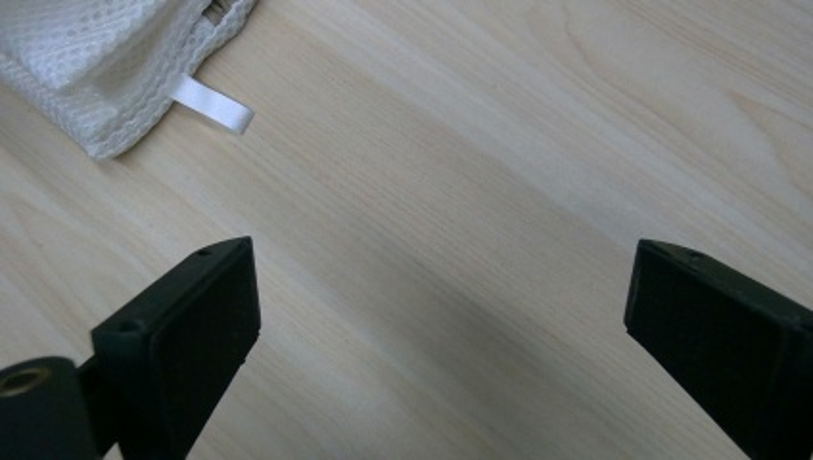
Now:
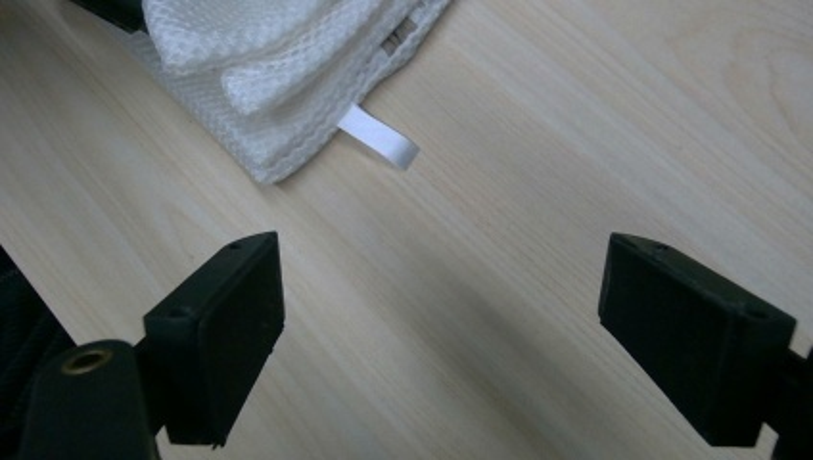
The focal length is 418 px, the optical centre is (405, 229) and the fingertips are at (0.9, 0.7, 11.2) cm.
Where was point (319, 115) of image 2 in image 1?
[149, 87]
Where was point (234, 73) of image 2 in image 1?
[33, 48]
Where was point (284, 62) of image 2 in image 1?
[87, 29]
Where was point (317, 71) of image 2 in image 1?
[131, 40]
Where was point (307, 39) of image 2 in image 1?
[108, 3]
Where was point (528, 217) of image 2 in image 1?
[363, 166]
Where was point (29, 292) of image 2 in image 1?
out of view
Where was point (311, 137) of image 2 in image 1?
[143, 109]
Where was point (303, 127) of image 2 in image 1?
[133, 99]
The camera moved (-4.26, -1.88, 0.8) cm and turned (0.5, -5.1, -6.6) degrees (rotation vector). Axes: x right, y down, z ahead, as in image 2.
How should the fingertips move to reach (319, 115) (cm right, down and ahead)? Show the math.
Match in image 1: (149, 87)
Lens distortion: small
Corrected for the turn = (149, 87) rotated by (-0.5, 5.1, 6.6) degrees = (215, 73)
Shift in x = 215 - 319 = -104 px
Pixels from centre = 215 - 405 = -190 px
Depth = (focal length * move right - pixels from centre * move ahead) / shift = (418 * (-4.26) - (-190) * 0.8) / (-104) = (-1780.68 - (-152)) / (-104) = -1628.68 / (-104) = 15.7 cm
Right of the camera = (x - centre x) * depth / focal length = (319 - 405) * 15.7 / 418 = -3.2 cm
Down from the camera = (y - centre y) * depth / focal length = (115 - 229) * 15.7 / 418 = -4.3 cm
Offset = (right, down, depth) - fingertips = (-3.2, -4.3, 15.7) - (0.9, 0.7, 11.2) = (-4.1, -5.0, 4.5) cm
Between the fingers? no
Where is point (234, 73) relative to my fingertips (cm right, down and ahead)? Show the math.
Match in image 1: (33, 48)
Lens distortion: small
Corrected for the turn = (33, 48) rotated by (-0.5, 5.1, 6.6) degrees = (117, 28)
Shift in x = 117 - 234 = -117 px
Pixels from centre = 117 - 405 = -288 px
Depth = (focal length * move right - pixels from centre * move ahead) / shift = (418 * (-4.26) - (-288) * 0.8) / (-117) = (-1780.68 - (-230.4)) / (-117) = -1550.28 / (-117) = 13.3 cm
Right of the camera = (x - centre x) * depth / focal length = (234 - 405) * 13.3 / 418 = -5.4 cm
Down from the camera = (y - centre y) * depth / focal length = (73 - 229) * 13.3 / 418 = -5.0 cm
Offset = (right, down, depth) - fingertips = (-5.4, -5.0, 13.3) - (0.9, 0.7, 11.2) = (-6.3, -5.7, 2.1) cm
Between the fingers? no
